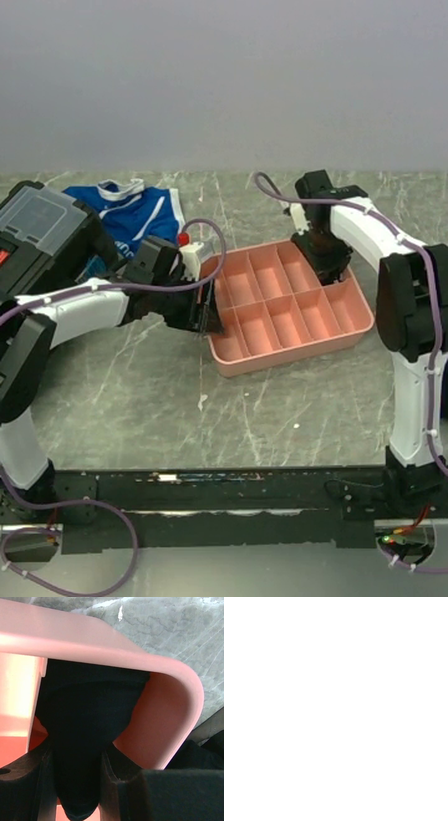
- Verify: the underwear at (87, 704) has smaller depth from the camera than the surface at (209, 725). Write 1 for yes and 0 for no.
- 1
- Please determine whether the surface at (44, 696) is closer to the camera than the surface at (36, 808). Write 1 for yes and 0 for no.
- 0
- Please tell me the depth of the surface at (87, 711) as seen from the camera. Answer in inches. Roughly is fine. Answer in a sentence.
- Its depth is about 4 inches.
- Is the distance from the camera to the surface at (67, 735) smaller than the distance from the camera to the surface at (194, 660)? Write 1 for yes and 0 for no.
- 1
